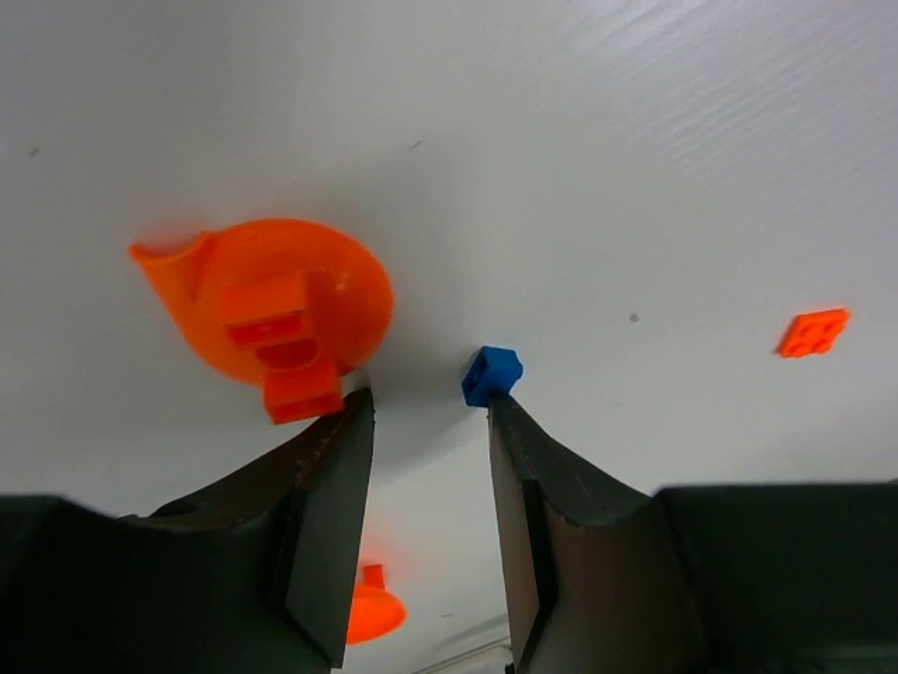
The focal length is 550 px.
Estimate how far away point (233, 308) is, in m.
0.104
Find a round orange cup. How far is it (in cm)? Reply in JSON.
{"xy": [211, 274], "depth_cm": 10.6}
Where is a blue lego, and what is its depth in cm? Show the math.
Location: (491, 375)
Edges: (468, 406), (510, 348)
Size in the image = √((510 - 468)² + (406 - 348)²) = 72 px
Real size ≈ 2.0 cm
Distance = focal length · real size / size in the image = 550 · 2.0 / 72 = 15.3 cm
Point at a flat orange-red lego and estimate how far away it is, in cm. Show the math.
Location: (813, 330)
Edges: (781, 338), (844, 328)
Size in the image = √((844 - 781)² + (338 - 328)²) = 64 px
Real size ≈ 1.9 cm
Distance = focal length · real size / size in the image = 550 · 1.9 / 64 = 16.3 cm
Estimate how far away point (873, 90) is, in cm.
11.2
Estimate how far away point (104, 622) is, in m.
0.041
